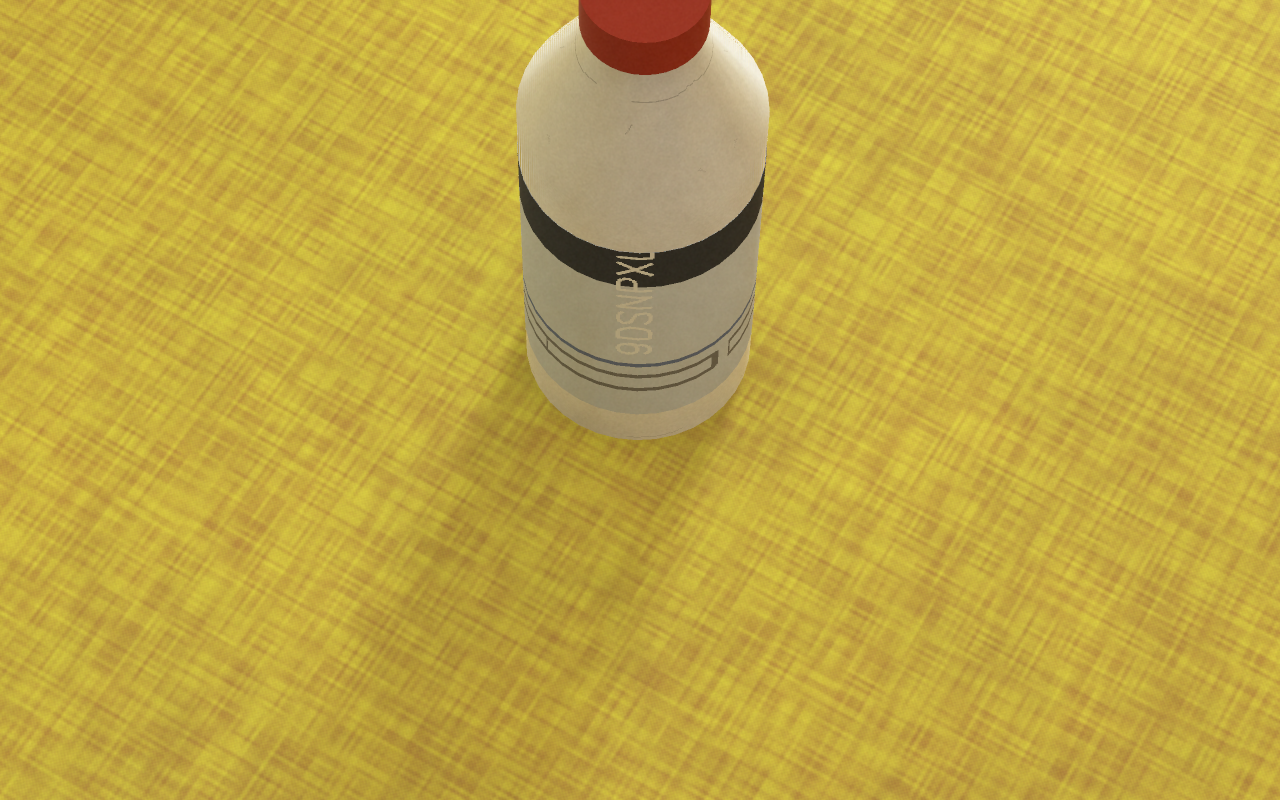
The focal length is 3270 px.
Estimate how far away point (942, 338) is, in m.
0.881
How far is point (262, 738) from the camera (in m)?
0.826
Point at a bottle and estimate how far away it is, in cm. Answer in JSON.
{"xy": [640, 214], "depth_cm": 76.4}
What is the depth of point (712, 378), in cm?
84.9
